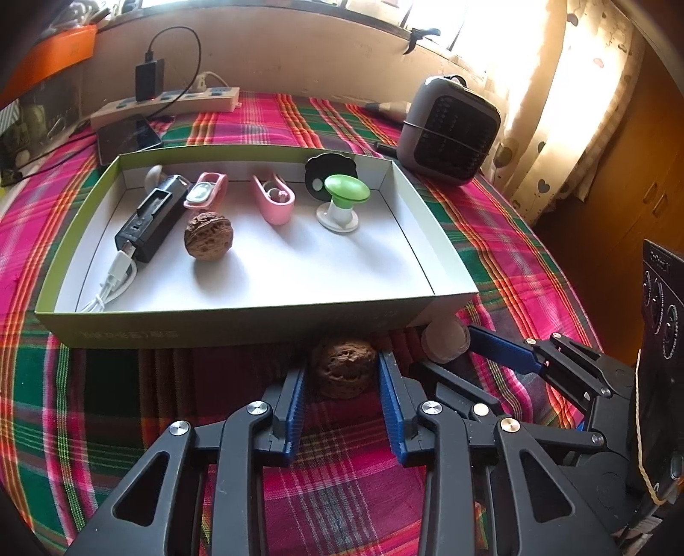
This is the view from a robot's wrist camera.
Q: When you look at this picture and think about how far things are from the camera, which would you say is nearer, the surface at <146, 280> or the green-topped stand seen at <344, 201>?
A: surface at <146, 280>
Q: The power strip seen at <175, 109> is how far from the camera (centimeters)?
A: 25.5
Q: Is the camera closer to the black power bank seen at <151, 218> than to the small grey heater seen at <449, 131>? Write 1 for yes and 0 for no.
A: 1
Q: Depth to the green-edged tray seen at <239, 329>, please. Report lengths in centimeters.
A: 10.7
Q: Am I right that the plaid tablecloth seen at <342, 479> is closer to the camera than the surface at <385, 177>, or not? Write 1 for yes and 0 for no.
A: 1
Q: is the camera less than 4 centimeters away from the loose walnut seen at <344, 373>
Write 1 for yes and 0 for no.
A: 0
